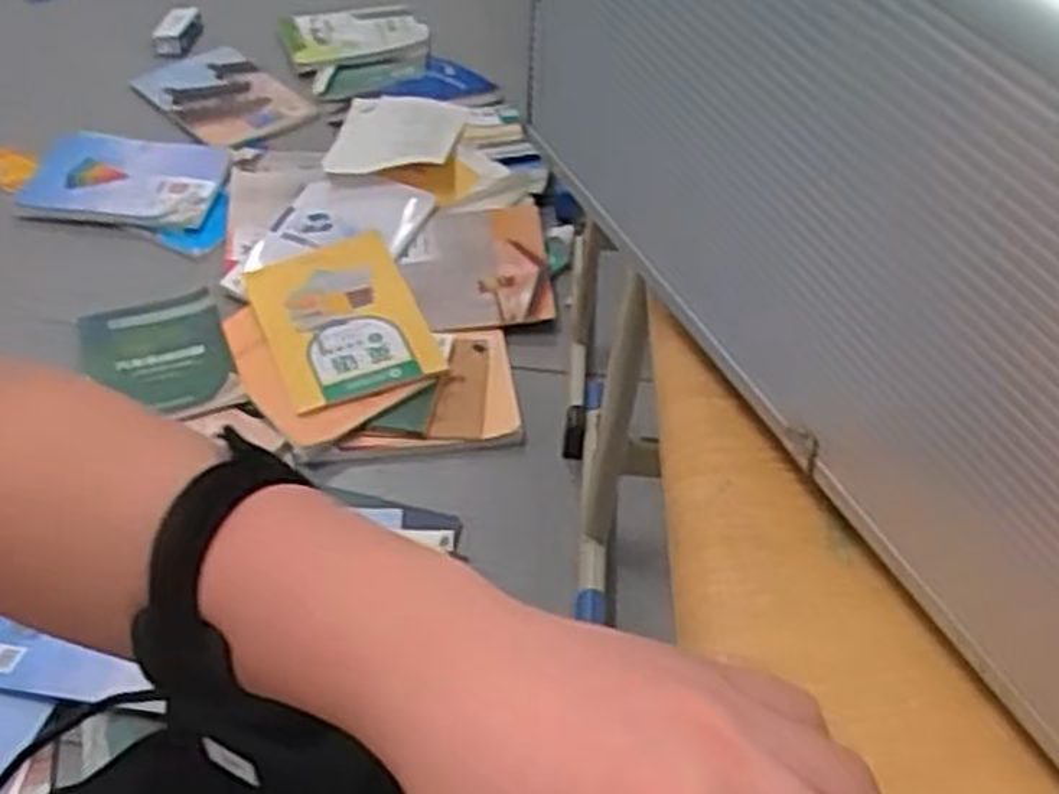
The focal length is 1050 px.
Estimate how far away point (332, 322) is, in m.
1.38
